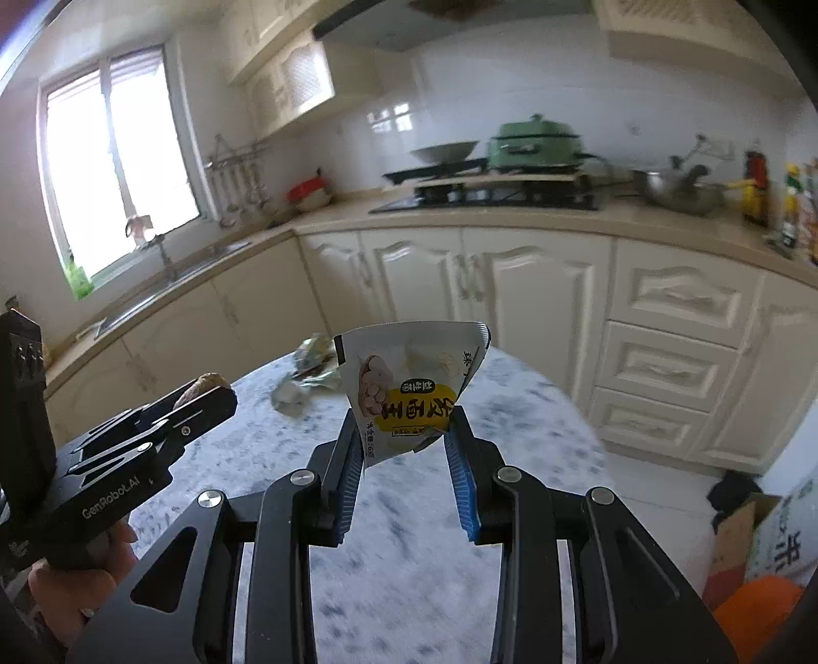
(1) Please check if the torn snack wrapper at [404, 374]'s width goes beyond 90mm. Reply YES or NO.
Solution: NO
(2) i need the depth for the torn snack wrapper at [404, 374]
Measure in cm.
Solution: The torn snack wrapper at [404, 374] sits about 10.2cm away.
